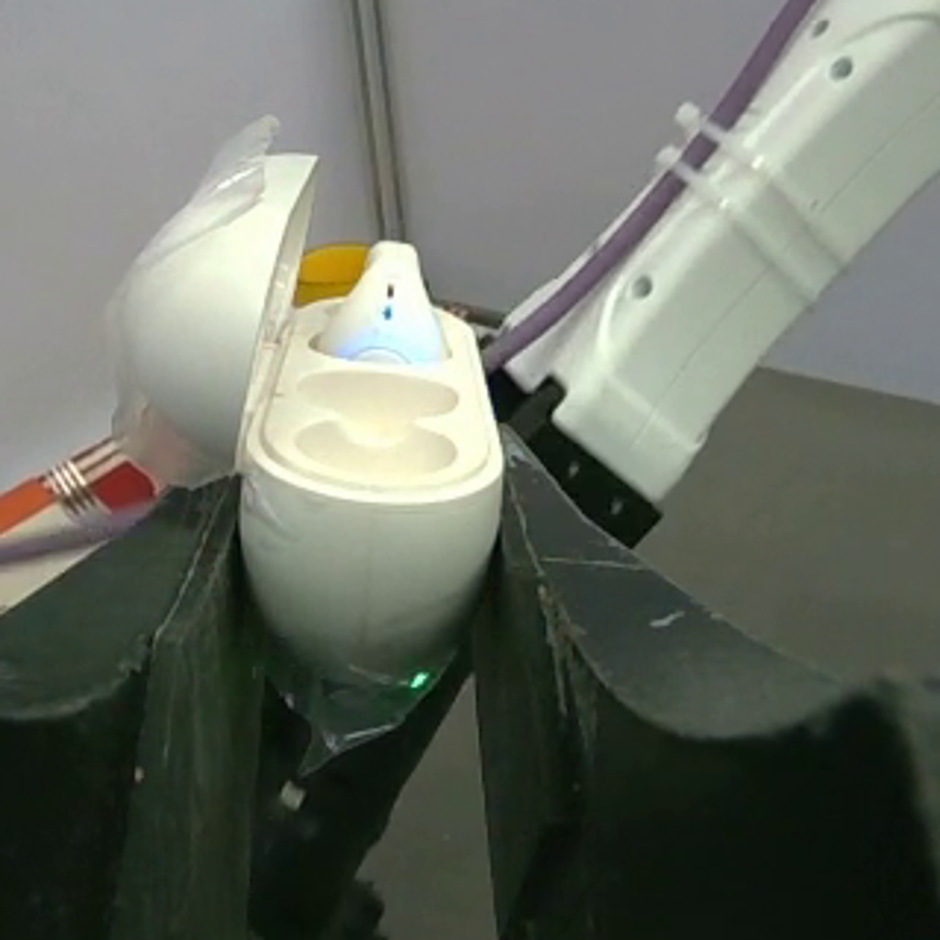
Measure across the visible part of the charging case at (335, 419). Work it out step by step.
Actual span ~ 4.7 cm
Endpoints: (224, 227), (461, 636)
Span in the image = sqrt((461 - 224)**2 + (636 - 227)**2) = 473 px
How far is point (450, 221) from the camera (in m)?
1.152
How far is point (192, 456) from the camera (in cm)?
11.3
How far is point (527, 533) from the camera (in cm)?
10.6
